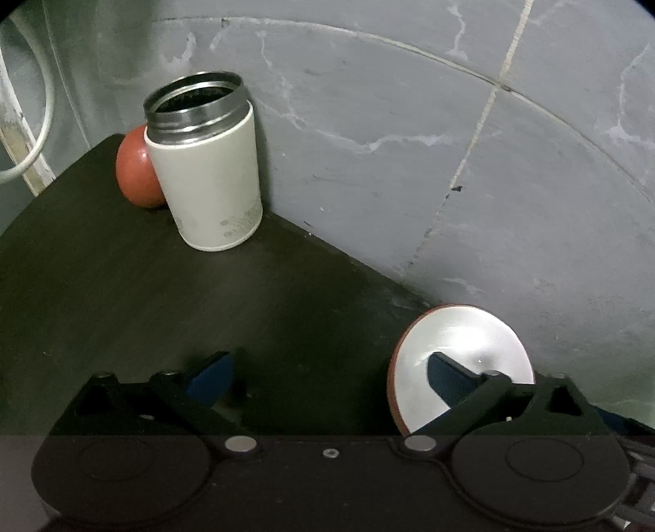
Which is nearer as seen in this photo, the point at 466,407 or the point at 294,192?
the point at 466,407

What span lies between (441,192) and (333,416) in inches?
5.20

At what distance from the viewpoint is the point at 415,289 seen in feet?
0.67

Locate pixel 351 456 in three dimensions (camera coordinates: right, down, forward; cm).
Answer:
(0.4, 3.5, 5.3)

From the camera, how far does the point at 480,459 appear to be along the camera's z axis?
0.155ft

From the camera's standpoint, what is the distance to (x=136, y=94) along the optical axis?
0.695ft

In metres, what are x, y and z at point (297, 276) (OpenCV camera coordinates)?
(-0.023, -0.001, 0.203)

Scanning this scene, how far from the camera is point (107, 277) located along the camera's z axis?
18.7 cm

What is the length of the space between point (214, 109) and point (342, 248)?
0.13 m

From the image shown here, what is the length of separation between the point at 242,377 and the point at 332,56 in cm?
17.5

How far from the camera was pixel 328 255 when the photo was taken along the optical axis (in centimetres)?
21.5

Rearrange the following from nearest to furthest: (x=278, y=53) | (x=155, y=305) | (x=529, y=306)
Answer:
(x=278, y=53), (x=529, y=306), (x=155, y=305)

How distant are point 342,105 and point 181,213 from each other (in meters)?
0.12

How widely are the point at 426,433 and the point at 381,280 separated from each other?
0.497 feet

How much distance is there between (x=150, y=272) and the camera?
193 millimetres

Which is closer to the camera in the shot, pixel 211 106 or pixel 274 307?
pixel 211 106

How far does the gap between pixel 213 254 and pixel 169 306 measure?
49 mm

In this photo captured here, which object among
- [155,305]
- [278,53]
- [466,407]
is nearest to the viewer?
[466,407]

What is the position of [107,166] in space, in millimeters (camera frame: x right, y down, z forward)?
(-247, -124, 251)

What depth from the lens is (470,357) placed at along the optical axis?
0.16 m

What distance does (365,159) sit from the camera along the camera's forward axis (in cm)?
15.1

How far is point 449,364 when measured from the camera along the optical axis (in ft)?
0.40

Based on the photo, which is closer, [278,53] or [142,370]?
[278,53]
